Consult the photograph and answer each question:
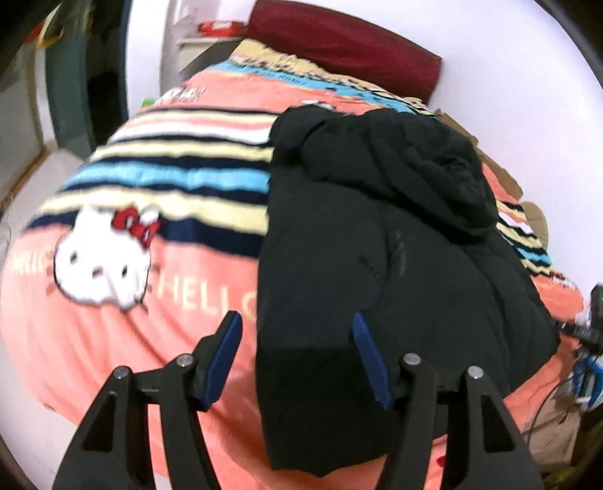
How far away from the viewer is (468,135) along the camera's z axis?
1.004 metres

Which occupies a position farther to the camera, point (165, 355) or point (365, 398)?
point (165, 355)

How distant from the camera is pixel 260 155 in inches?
13.94

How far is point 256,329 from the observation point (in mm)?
178

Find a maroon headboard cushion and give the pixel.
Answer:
(339, 42)

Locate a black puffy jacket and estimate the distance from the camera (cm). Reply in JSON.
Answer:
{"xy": [396, 264], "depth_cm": 19.2}

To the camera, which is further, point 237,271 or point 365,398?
point 237,271

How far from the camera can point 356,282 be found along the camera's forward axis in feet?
0.589

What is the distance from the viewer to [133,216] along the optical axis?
0.706 ft

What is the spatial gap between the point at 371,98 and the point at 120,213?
1276 millimetres

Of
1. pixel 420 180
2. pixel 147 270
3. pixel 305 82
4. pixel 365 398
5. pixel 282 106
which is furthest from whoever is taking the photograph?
pixel 305 82

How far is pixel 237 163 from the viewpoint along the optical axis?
328mm

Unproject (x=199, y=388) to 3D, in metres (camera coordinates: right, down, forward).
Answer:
(-0.032, 0.044, 0.061)

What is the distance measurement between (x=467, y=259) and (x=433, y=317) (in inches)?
4.83

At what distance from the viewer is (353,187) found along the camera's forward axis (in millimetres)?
279

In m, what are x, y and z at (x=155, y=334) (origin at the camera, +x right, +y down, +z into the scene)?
(-0.121, 0.067, 0.159)

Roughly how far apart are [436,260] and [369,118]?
0.216 m

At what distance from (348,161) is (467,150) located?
186mm

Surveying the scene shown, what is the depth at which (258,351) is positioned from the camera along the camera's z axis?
0.152 meters
